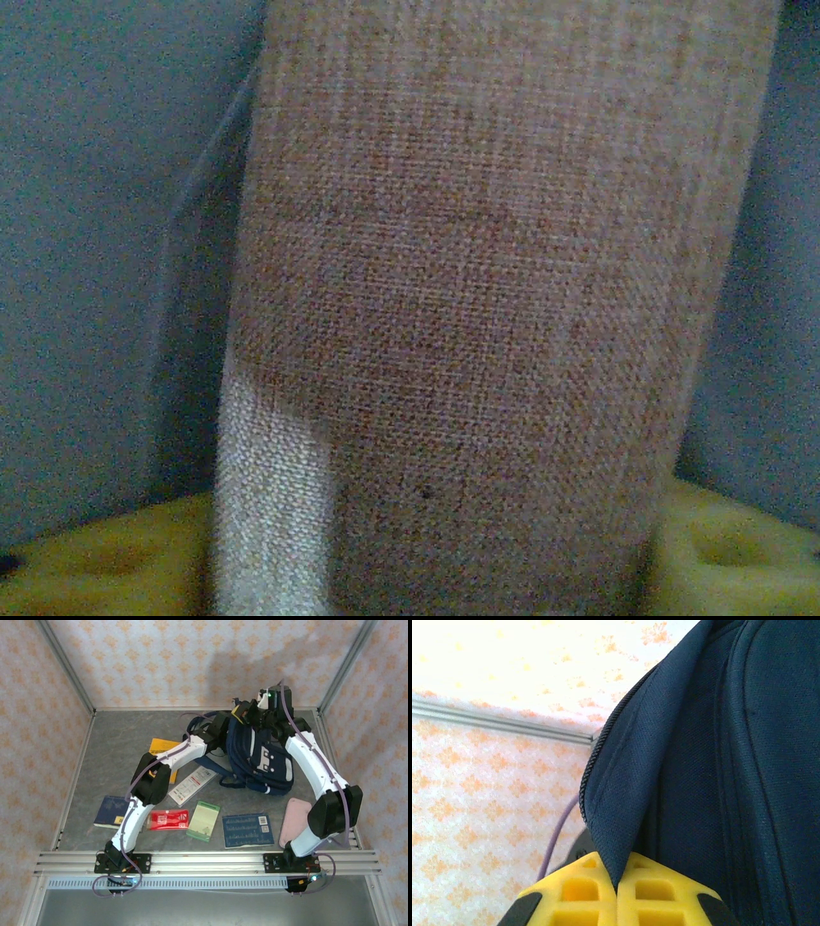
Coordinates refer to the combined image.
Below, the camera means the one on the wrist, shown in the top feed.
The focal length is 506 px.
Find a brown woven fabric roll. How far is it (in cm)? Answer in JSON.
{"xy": [488, 295], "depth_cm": 5.9}
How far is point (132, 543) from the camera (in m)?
0.068
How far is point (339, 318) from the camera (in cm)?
6.0
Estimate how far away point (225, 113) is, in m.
0.080
